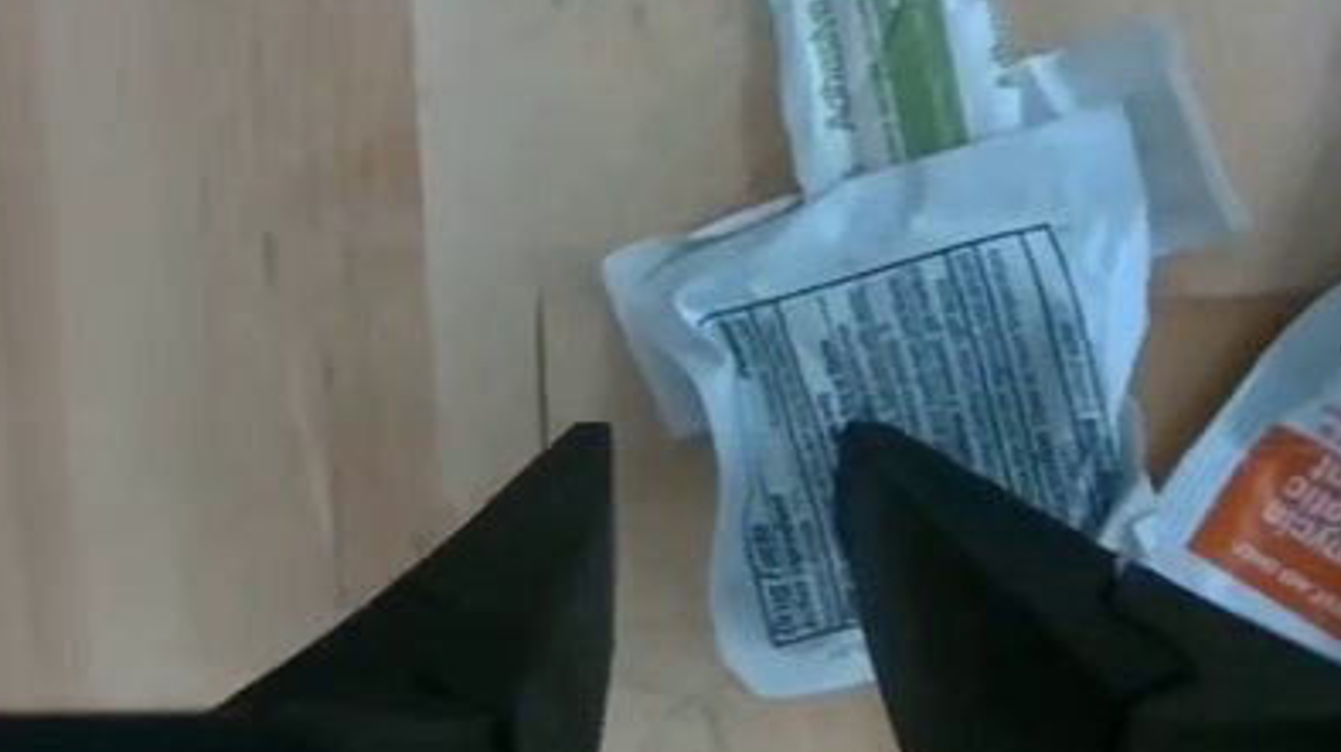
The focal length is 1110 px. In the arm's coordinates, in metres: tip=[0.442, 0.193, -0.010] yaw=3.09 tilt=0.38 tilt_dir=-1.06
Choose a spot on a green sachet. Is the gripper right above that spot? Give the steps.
Green sachet: at (866, 11)
Spot straight below the gripper: (757, 489)
Offset right in the picture ≈ 0.011 m
Offset up in the picture ≈ 0.044 m
Picture right, in the arm's axes = (cos(yaw), sin(yaw)) = (cos(3.09), sin(3.09)) = (-0.999, 0.052)
Picture up, in the arm's axes = (-sin(yaw), cos(yaw)) = (-0.052, -0.999)
Move = offset right · picture right + offset up · picture up = 0.011 · (-0.999, 0.052) + 0.044 · (-0.052, -0.999) = (-0.013, -0.043) m
Goal = tip + move = (0.442, 0.193) + (-0.013, -0.043) = (0.429, 0.150) m
Distance to move = √((-0.013)² + (-0.043)²) = 0.045 m
Lined up (within 0.02 m)? 0.045 ≥ 0.02, so no
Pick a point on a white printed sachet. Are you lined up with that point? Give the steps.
White printed sachet: at (934, 335)
Spot straight below the gripper: (757, 489)
Offset right in the picture ≈ 0.016 m
Offset up in the picture ≈ 0.016 m
Picture right, in the arm's axes = (cos(yaw), sin(yaw)) = (cos(3.09), sin(3.09)) = (-0.999, 0.052)
Picture up, in the arm's axes = (-sin(yaw), cos(yaw)) = (-0.052, -0.999)
Move = offset right · picture right + offset up · picture up = 0.016 · (-0.999, 0.052) + 0.016 · (-0.052, -0.999) = (-0.017, -0.015) m
Goal = tip + move = (0.442, 0.193) + (-0.017, -0.015) = (0.425, 0.178) m
Distance to move = √((-0.017)² + (-0.015)²) = 0.023 m
Lined up (within 0.02 m)? 0.023 ≥ 0.02, so no
